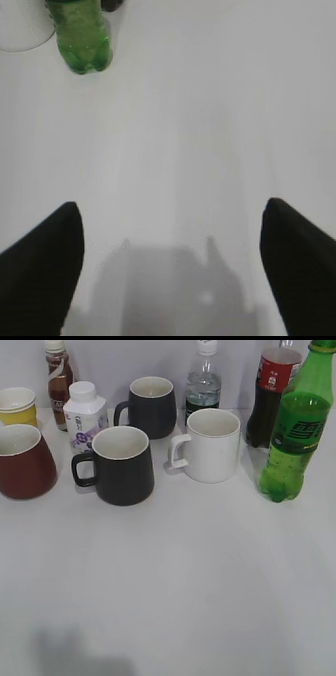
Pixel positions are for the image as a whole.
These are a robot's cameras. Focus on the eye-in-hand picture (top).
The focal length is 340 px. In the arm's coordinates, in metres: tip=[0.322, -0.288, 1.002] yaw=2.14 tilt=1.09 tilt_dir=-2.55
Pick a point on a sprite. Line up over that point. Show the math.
Sprite: at (81, 35)
Spot straight below the gripper: (182, 328)
Gap right in the image: about -0.096 m
Gap up in the image: about 0.271 m
Image right, in the arm's axes = (cos(yaw), sin(yaw)) = (cos(2.14), sin(2.14)) = (-0.539, 0.842)
Image up, in the arm's axes = (-sin(yaw), cos(yaw)) = (-0.842, -0.539)
Move = gap right * image right + gap up * image up = -0.096 * (-0.539, 0.842) + 0.271 * (-0.842, -0.539) = (-0.176, -0.227) m
New position = tip + move = (0.322, -0.288) + (-0.176, -0.227) = (0.146, -0.515) m
Length of the move = sqrt((-0.176)^2 + (-0.227)^2) = 0.287 m
Already lined up (within 0.02 m)? 0.287 >= 0.02, so no
